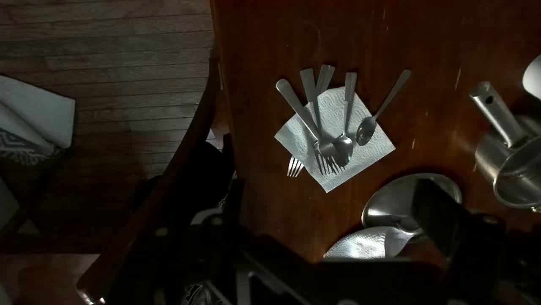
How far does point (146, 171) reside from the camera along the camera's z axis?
154.1 centimetres

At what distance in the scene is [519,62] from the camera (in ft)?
1.51

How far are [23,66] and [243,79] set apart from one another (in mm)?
1241

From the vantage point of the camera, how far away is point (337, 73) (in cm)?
46.0

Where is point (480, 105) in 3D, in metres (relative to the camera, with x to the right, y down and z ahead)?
(0.257, -0.060, 0.385)

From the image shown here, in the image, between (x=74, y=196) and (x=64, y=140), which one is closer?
(x=64, y=140)

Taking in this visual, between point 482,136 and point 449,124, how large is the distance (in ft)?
0.23

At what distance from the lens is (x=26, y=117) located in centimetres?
135.2

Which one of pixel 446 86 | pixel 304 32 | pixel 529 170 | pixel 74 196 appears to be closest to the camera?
pixel 304 32

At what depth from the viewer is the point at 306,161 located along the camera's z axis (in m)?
0.53

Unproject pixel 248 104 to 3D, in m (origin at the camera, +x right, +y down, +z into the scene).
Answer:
(-0.037, -0.077, 0.483)

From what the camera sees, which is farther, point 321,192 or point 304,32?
point 321,192

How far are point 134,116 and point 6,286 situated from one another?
2.466ft

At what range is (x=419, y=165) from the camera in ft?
1.85

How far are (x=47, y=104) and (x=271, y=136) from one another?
1264 millimetres

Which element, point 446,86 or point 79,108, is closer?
point 446,86

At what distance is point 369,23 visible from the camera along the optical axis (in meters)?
0.42

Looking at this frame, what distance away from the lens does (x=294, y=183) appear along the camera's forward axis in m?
0.57

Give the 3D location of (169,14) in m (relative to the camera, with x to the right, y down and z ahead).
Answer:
(-0.379, -0.513, 1.137)

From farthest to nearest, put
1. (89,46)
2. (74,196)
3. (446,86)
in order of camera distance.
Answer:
1. (74,196)
2. (89,46)
3. (446,86)

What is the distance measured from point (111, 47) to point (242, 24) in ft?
3.28

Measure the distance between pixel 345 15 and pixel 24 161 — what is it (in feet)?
5.38

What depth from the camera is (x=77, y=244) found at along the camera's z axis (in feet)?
3.47
